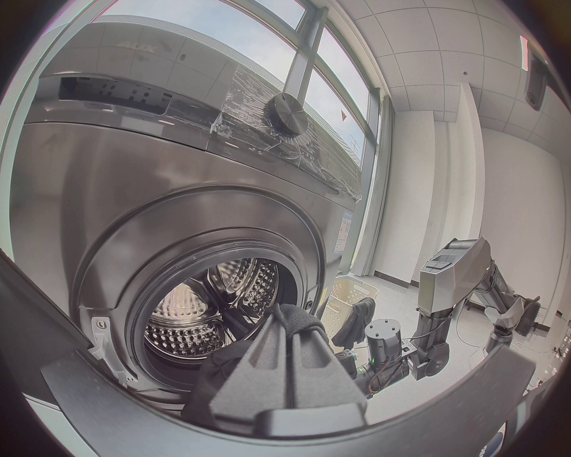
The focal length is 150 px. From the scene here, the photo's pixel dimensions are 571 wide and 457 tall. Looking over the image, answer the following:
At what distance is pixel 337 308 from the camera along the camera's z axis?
0.63 metres

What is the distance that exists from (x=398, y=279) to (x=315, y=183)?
94.58 inches

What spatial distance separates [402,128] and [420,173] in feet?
2.70

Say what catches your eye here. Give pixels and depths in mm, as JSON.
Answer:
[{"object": "washing machine", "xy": [148, 178], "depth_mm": 99}]

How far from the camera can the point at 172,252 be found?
136mm

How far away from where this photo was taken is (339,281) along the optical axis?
0.94 m

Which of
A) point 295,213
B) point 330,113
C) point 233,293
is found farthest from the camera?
point 330,113

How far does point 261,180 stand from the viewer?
176 mm

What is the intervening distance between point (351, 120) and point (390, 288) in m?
2.15

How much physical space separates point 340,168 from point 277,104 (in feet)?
0.60

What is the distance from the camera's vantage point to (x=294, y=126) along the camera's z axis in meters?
0.17

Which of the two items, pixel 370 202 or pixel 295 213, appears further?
pixel 370 202

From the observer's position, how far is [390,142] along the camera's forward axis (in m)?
1.86

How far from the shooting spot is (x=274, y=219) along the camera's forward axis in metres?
0.22

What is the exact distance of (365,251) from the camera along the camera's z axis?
1.93 metres

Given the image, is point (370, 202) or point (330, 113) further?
point (370, 202)

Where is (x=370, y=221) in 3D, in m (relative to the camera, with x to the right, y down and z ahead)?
(1.138, -0.095, 1.905)

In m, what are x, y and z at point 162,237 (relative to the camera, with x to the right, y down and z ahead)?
(-0.119, 0.009, 0.126)
